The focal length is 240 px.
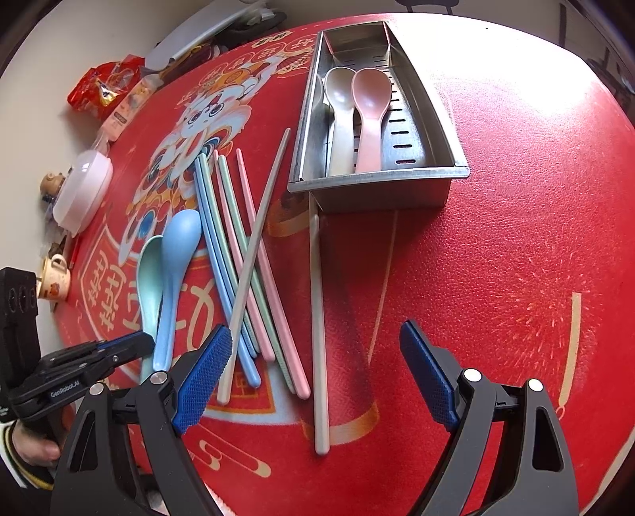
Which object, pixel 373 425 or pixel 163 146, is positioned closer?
pixel 373 425

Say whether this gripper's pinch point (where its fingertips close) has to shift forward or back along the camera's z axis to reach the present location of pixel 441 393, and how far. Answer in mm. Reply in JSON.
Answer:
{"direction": "back", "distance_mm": 63}

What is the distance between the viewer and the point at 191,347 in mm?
169

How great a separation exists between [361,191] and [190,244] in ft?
0.478

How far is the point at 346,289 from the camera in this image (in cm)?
14.3

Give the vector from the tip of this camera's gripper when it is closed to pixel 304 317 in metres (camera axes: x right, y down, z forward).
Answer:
(-0.006, -0.004, 0.017)

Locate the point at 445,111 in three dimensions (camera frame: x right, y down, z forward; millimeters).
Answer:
(80, -93, 111)

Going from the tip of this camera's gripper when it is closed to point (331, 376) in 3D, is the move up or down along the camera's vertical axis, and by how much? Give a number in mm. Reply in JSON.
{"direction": "down", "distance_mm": 27}

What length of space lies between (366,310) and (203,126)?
12.65 inches

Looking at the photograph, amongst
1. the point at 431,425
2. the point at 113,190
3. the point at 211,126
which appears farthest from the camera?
the point at 113,190

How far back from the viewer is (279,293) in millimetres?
157

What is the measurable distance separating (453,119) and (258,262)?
0.637 feet

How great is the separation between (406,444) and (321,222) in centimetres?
14.9

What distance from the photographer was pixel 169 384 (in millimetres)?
65

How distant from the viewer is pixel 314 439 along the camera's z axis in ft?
0.378

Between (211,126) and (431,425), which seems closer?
(431,425)

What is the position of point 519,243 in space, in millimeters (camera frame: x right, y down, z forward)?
(128, -13, 111)

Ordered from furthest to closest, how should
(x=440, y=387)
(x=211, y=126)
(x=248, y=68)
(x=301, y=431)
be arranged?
(x=248, y=68)
(x=211, y=126)
(x=301, y=431)
(x=440, y=387)

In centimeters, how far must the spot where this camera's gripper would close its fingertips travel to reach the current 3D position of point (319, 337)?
0.7

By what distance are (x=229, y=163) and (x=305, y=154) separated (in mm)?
123

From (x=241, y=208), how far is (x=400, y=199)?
12.4 centimetres

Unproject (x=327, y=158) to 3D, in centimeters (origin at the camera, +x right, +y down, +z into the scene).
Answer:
(1.1, -7.8, 16.8)

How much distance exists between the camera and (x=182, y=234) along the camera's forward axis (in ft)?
0.609

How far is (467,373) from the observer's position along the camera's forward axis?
68 mm

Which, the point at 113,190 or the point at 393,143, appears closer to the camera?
the point at 393,143

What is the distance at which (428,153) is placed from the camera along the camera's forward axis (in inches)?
5.92

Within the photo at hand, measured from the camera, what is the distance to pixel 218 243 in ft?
0.608
